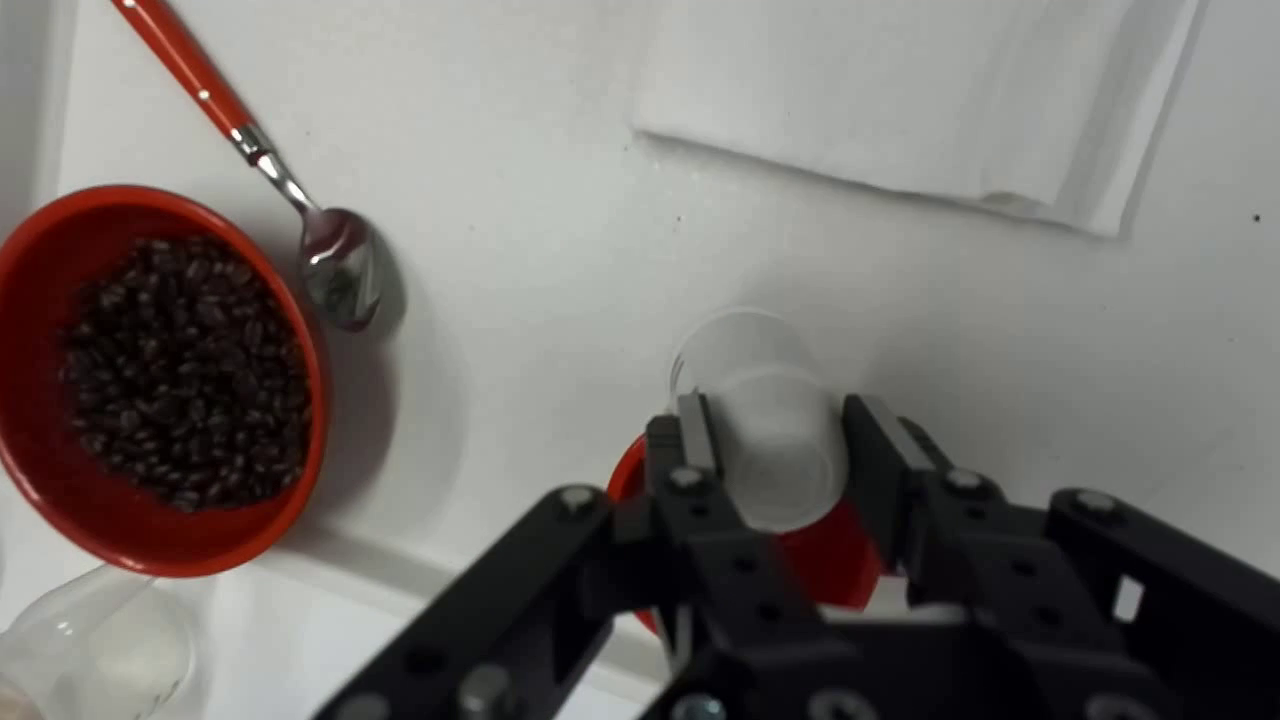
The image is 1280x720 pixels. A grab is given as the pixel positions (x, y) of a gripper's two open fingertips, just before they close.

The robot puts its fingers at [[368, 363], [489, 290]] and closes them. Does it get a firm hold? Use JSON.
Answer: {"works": false, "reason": "slips"}

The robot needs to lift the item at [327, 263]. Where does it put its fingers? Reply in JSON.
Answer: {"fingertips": [[280, 276], [422, 254]]}

